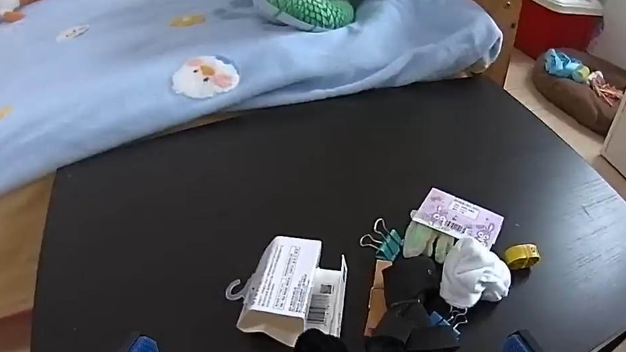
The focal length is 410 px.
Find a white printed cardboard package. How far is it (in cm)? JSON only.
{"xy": [293, 297], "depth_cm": 25.5}
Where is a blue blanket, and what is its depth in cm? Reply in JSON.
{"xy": [129, 52], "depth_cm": 56.2}
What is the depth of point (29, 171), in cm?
40.1
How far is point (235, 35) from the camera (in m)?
0.548
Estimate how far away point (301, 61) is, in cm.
47.1
